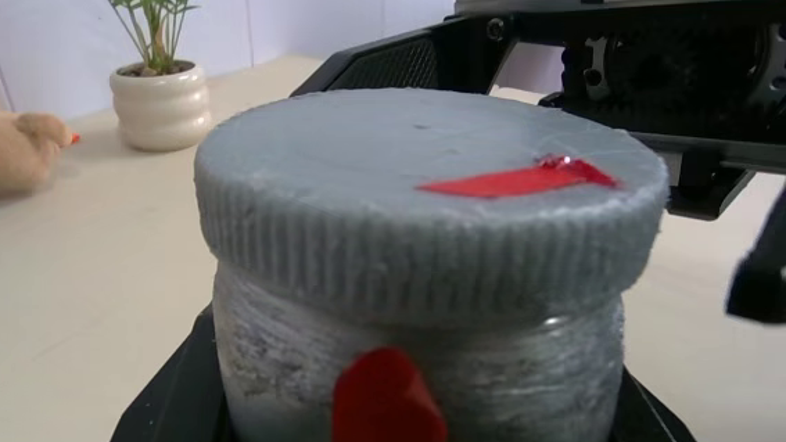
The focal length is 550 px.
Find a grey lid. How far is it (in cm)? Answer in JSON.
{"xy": [402, 255], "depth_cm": 5.2}
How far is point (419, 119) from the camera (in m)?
0.072
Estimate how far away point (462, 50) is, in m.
0.125
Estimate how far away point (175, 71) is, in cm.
62.1
